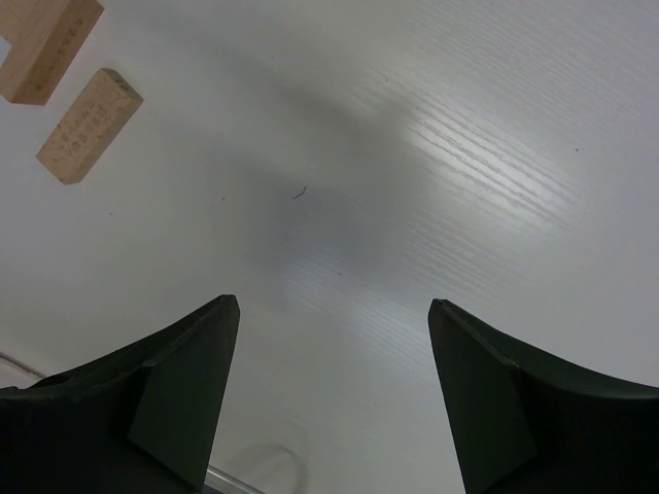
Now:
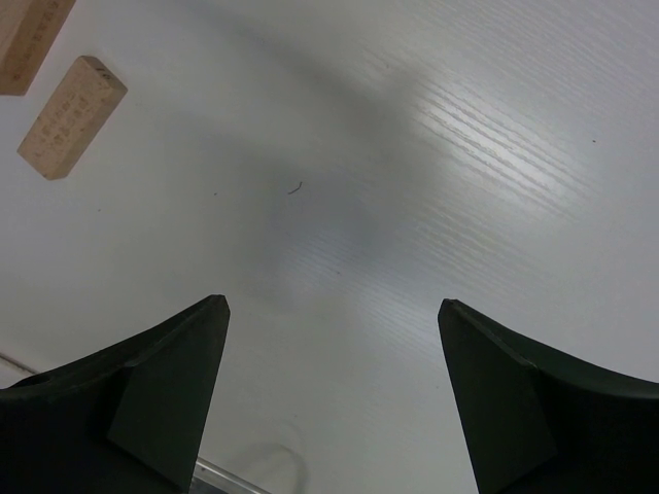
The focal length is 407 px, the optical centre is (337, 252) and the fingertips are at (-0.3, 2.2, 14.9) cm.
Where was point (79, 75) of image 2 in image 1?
[99, 86]
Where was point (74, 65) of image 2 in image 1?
[95, 76]
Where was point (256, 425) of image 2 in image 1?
[258, 426]
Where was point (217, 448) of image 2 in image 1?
[220, 449]
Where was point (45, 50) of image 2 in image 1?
[67, 62]
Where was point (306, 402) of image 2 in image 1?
[307, 402]
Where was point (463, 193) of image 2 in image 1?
[457, 198]
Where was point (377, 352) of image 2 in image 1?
[375, 351]
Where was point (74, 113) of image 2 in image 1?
[92, 121]
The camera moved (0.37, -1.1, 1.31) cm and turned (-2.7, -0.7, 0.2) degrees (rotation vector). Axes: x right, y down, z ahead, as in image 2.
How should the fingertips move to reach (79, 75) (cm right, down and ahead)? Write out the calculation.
In image 1: (99, 86)
Lens distortion: small
With the camera's turn undone = (99, 86) rotated by (2.7, 0.7, -0.2) degrees = (100, 65)
Parallax in x = 100 - 79 = 21 px
Pixels from centre = 100 - 337 = -237 px
Depth = (focal length × move right - pixels from centre × move ahead) / parallax = (407 × 0.37 - (-237) × 1.31) / 21 = (150.59 - (-310.47)) / 21 = 461.06 / 21 = 22.0 cm
Right of the camera ≈ -14.1 cm
Down from the camera ≈ -9.7 cm
From the fingertips = (right, down, depth) - fingertips = (-14.1, -9.7, 22.0) - (-0.3, 2.2, 14.9) = (-13.8, -11.9, 7.1) cm
Between the fingers? no
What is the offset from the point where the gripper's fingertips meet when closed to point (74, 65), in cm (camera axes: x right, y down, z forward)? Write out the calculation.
In image 1: (95, 76)
Lens distortion: small
With the camera's turn undone = (95, 76) rotated by (2.7, 0.7, -0.2) degrees = (96, 55)
Parallax in x = 96 - 74 = 22 px
Pixels from centre = 96 - 337 = -241 px
Depth = (focal length × move right - pixels from centre × move ahead) / parallax = (407 × 0.37 - (-241) × 1.31) / 22 = (150.59 - (-315.71)) / 22 = 466.3 / 22 = 21.2 cm
Right of the camera ≈ -13.9 cm
Down from the camera ≈ -9.9 cm
From the fingertips = (right, down, depth) - fingertips = (-13.9, -9.9, 21.2) - (-0.3, 2.2, 14.9) = (-13.6, -12.1, 6.3) cm
Between the fingers? no
